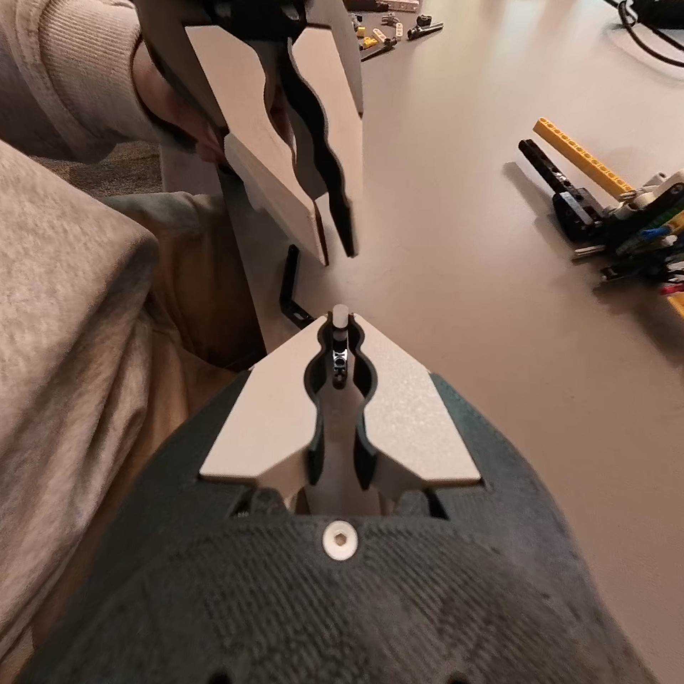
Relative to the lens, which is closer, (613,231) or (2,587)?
(2,587)

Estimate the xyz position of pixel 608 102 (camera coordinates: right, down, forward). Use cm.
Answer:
(28.2, -25.3, 30.3)

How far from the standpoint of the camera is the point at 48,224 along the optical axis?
0.14 m

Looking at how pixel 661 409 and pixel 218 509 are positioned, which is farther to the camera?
pixel 661 409

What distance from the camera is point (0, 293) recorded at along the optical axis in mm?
114

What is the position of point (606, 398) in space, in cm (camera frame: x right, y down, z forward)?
(15.7, 3.3, 17.0)

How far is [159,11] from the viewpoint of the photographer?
0.11 metres

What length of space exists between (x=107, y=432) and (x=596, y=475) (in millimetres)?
259

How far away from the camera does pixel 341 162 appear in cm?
13.2

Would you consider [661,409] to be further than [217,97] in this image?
Yes

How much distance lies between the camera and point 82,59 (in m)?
0.18

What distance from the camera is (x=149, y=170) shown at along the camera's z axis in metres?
1.21

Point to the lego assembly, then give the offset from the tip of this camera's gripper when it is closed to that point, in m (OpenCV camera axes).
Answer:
(626,229), offset (0.194, -0.062, 0.043)

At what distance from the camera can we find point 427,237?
21.5cm

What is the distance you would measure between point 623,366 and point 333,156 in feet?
0.69

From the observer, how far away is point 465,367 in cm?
17.4

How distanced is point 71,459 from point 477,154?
0.35 m

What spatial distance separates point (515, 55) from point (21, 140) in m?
0.50
